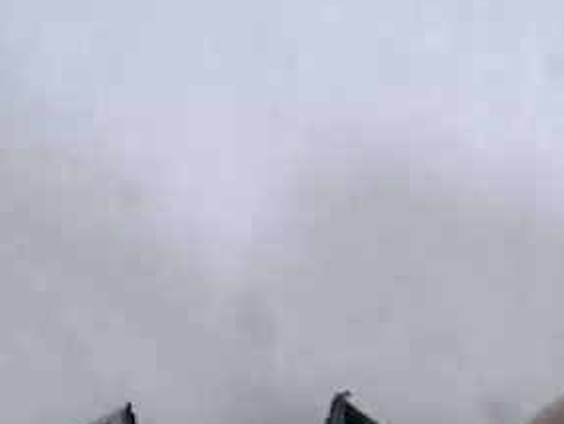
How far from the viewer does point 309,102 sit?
6.25 inches

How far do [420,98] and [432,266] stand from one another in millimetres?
30

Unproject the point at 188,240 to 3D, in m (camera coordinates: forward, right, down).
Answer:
(0.153, -0.016, 0.005)

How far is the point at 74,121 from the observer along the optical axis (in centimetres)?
15.1

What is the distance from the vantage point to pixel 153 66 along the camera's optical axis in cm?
15.4

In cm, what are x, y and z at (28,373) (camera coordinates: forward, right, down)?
(14.6, -4.3, 2.7)

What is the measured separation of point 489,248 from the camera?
0.534 feet

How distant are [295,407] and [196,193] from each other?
41 millimetres

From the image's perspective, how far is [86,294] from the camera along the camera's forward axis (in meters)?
0.15

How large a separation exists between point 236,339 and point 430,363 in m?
0.04

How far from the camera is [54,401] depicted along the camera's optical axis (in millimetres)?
146

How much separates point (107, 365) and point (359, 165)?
56 millimetres

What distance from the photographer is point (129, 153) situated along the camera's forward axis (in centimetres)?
15.2

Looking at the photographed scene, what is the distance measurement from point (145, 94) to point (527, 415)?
8.7 cm

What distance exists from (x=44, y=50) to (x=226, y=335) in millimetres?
58

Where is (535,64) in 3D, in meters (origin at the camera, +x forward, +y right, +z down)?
(0.167, 0.044, -0.026)

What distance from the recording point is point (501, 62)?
0.17 m

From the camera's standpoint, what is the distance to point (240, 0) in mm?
158
